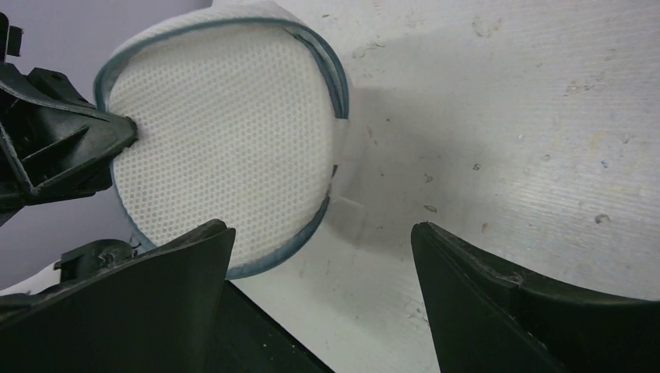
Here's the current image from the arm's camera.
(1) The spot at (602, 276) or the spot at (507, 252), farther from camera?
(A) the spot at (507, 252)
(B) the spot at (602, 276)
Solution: A
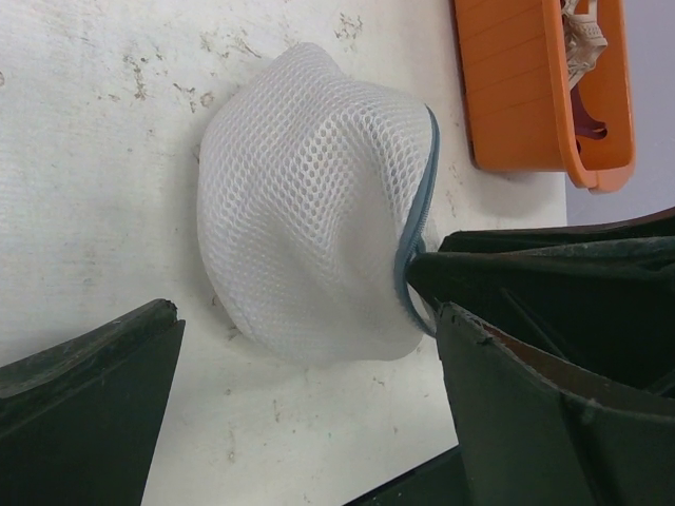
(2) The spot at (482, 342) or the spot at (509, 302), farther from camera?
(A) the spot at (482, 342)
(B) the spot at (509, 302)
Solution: B
